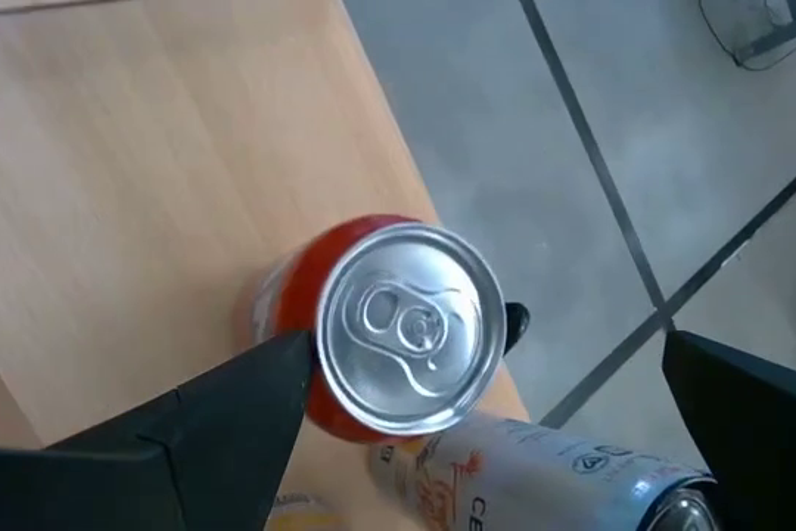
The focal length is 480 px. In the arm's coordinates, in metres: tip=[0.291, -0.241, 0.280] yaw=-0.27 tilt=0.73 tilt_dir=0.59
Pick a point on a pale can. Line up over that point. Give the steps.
Pale can: pixel (497, 474)
Where the gripper would land: (456, 346)
Error right in the image ≈ 0.029 m
Error up in the image ≈ -0.042 m
Image right, in the arm's axes = (cos(yaw), sin(yaw)) = (cos(-0.27), sin(-0.27)) = (0.964, -0.267)
Image up, in the arm's axes = (-sin(yaw), cos(yaw)) = (0.267, 0.964)
Move = error right × image right + error up × image up = 0.029 × (0.964, -0.267) + (-0.042) × (0.267, 0.964) = (0.017, -0.048) m
Target = tip + move = (0.291, -0.241) + (0.017, -0.048) = (0.308, -0.289) m
Distance to move = √(0.017² + (-0.048)²) = 0.051 m
Lined up already (within 0.02 m)? 0.051 ≥ 0.02, so no
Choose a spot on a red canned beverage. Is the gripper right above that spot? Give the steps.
Red canned beverage: pixel (389, 286)
Where the gripper would land: (456, 346)
Error right in the image ≈ -0.020 m
Error up in the image ≈ 0.014 m
Image right, in the arm's axes = (cos(yaw), sin(yaw)) = (cos(-0.27), sin(-0.27)) = (0.964, -0.267)
Image up, in the arm's axes = (-sin(yaw), cos(yaw)) = (0.267, 0.964)
Move = error right × image right + error up × image up = -0.020 × (0.964, -0.267) + 0.014 × (0.267, 0.964) = (-0.016, 0.019) m
Target = tip + move = (0.291, -0.241) + (-0.016, 0.019) = (0.275, -0.222) m
Distance to move = √((-0.016)² + 0.019²) = 0.025 m
Lined up (within 0.02 m)? 0.025 ≥ 0.02, so no
